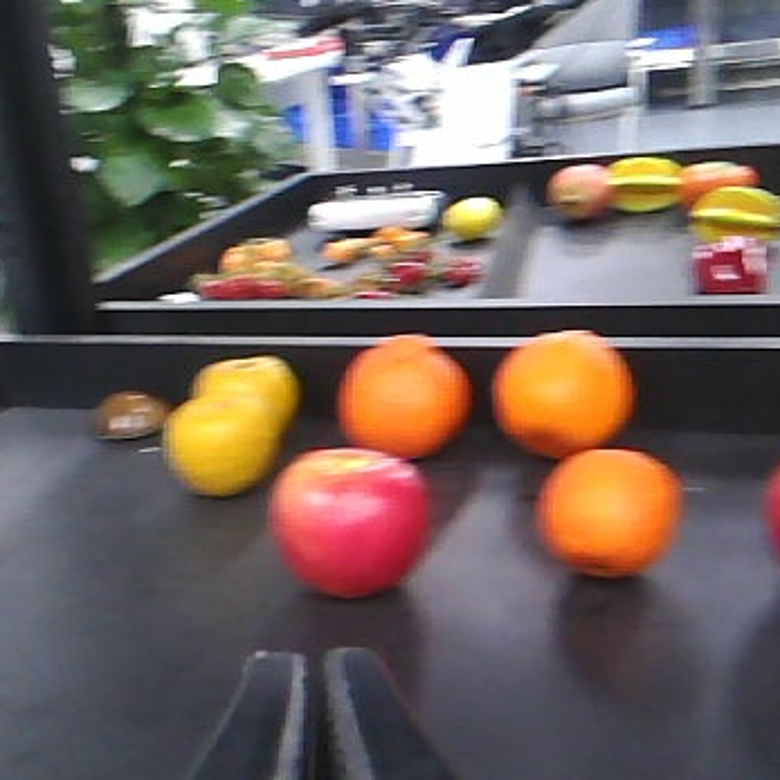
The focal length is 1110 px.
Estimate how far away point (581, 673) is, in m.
0.590
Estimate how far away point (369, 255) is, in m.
1.480
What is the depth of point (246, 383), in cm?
89.5
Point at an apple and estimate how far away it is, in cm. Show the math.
Location: (347, 504)
Opposite edges: (270, 522), (428, 522)
Span in the image = 428 - 270 = 158 px
Physical span: about 9.6 cm
Depth = focal length * physical span / span in the image = 1110 * 9.6 / 158 = 67.4 cm
